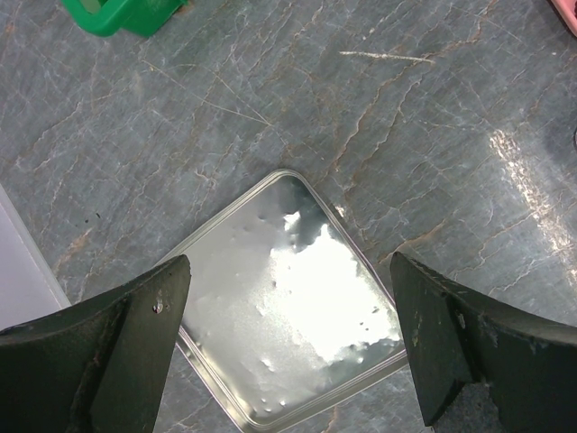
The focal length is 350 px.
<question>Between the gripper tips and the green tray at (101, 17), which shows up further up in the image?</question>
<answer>The green tray at (101, 17).</answer>
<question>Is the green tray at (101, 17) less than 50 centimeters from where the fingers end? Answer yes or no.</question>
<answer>Yes.</answer>
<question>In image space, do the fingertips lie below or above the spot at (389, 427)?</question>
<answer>Above.</answer>
